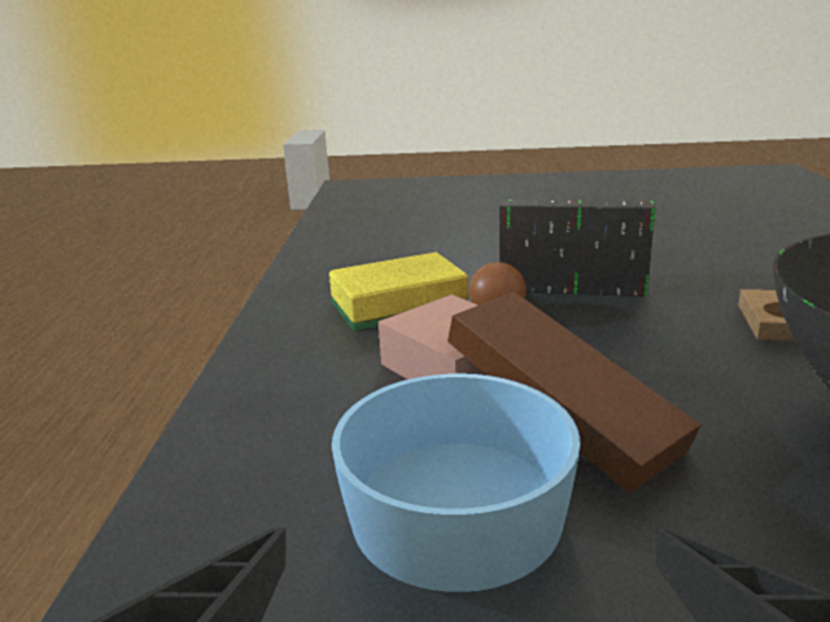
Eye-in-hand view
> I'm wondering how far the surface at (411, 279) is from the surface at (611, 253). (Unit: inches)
6.3
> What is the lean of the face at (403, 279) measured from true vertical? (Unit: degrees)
89
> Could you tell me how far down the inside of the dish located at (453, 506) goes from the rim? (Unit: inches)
1.5
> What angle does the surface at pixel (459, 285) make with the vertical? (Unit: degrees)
1
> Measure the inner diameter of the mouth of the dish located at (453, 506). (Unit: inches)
4.2
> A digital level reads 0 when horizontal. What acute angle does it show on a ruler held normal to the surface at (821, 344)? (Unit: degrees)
23
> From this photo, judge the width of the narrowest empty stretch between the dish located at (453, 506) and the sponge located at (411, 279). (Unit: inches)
6.5
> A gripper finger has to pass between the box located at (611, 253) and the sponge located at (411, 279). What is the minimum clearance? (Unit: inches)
1.4
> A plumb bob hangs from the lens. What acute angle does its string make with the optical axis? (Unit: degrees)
66
